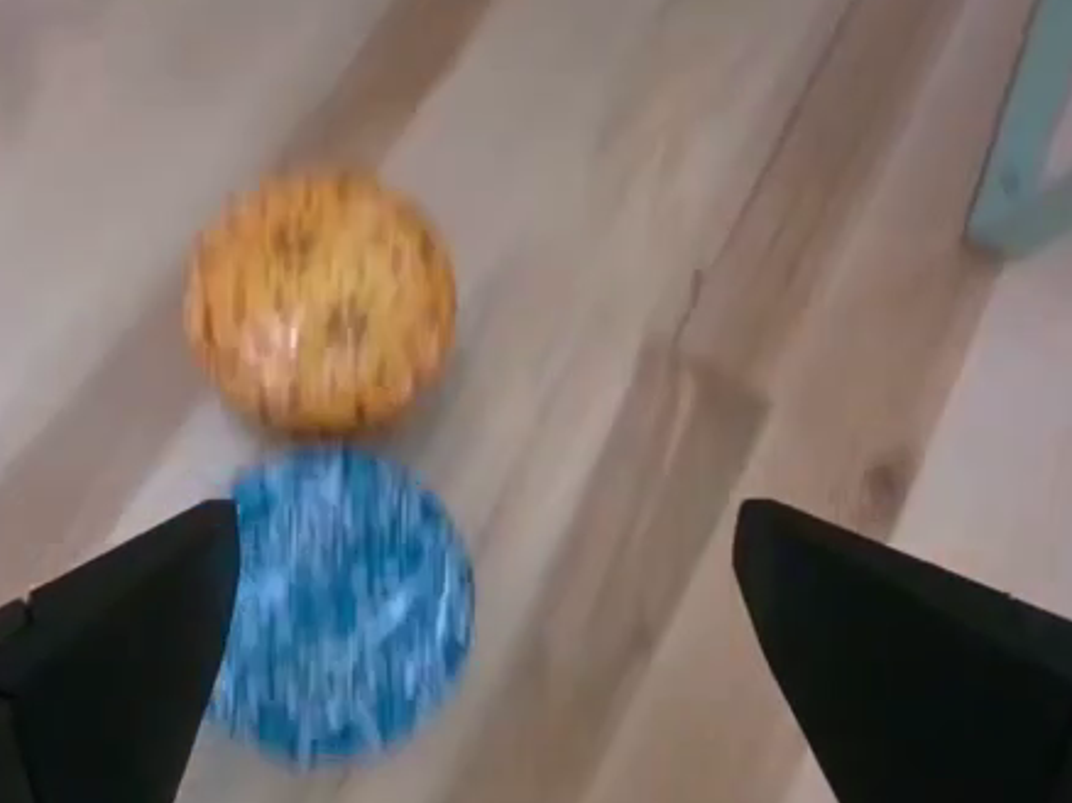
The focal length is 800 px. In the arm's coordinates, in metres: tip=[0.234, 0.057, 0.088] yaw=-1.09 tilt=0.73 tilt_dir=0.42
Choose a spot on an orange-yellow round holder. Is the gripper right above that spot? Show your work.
Orange-yellow round holder: pixel (321, 277)
Going straight down, the gripper lands at: (466, 587)
Offset right in the image: about -0.028 m
Offset up in the image: about 0.060 m
Image right, in the arm's axes = (cos(yaw), sin(yaw)) = (cos(-1.09), sin(-1.09)) = (0.462, -0.887)
Image up, in the arm's axes = (-sin(yaw), cos(yaw)) = (0.887, 0.462)
Move = offset right * image right + offset up * image up = -0.028 * (0.462, -0.887) + 0.060 * (0.887, 0.462) = (0.040, 0.053) m
New position = tip + move = (0.234, 0.057) + (0.040, 0.053) = (0.274, 0.110) m
Length of the move = sqrt(0.040^2 + 0.053^2) = 0.066 m
Lined up (within 0.02 m)? 0.066 >= 0.02, so no
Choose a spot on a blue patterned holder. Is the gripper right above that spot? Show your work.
Blue patterned holder: pixel (348, 645)
Going straight down, the gripper lands at: (466, 587)
Offset right in the image: about -0.020 m
Offset up in the image: about -0.011 m
Image right, in the arm's axes = (cos(yaw), sin(yaw)) = (cos(-1.09), sin(-1.09)) = (0.462, -0.887)
Image up, in the arm's axes = (-sin(yaw), cos(yaw)) = (0.887, 0.462)
Move = offset right * image right + offset up * image up = -0.020 * (0.462, -0.887) + (-0.011) * (0.887, 0.462) = (-0.019, 0.013) m
New position = tip + move = (0.234, 0.057) + (-0.019, 0.013) = (0.215, 0.070) m
Length of the move = sqrt((-0.019)^2 + 0.013^2) = 0.023 m
Lined up (within 0.02 m)? 0.023 >= 0.02, so no
